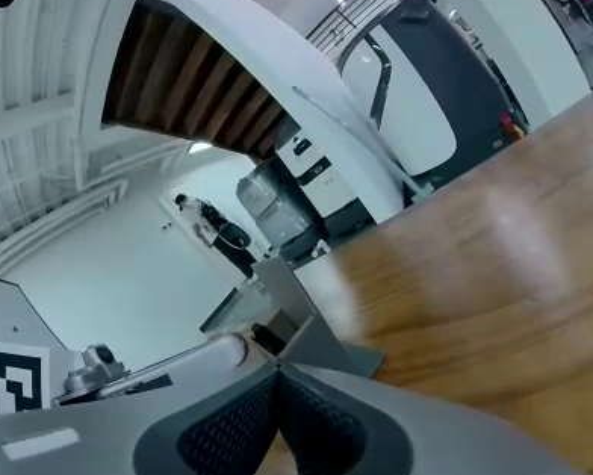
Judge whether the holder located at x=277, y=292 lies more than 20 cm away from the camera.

Yep.

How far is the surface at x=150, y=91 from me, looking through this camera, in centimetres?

172.3 cm.

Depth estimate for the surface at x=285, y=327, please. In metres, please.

0.255 m.

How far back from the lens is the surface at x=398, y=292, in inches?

11.6 in.

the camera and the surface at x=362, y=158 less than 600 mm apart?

Nope.

